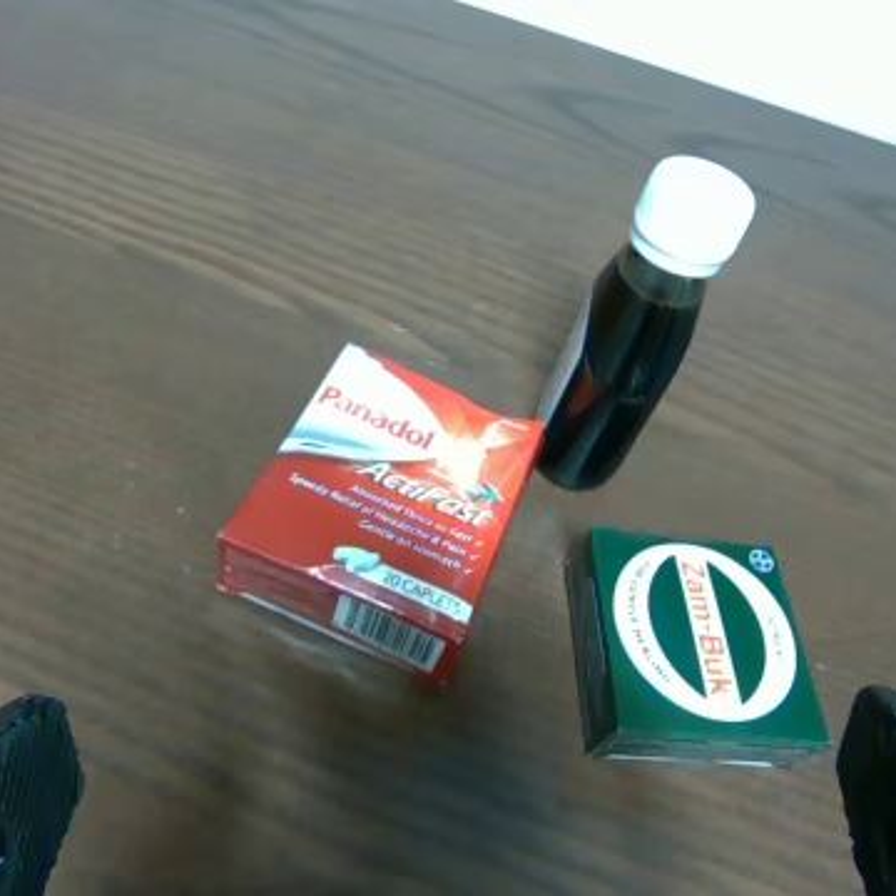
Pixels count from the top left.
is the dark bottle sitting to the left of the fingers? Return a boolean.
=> False
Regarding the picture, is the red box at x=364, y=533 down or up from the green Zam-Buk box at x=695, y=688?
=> up
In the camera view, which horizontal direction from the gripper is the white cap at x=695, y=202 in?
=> right
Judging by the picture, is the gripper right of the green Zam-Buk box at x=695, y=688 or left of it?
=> left
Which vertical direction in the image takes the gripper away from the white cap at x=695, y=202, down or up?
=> down
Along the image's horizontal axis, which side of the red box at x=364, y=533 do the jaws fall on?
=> right
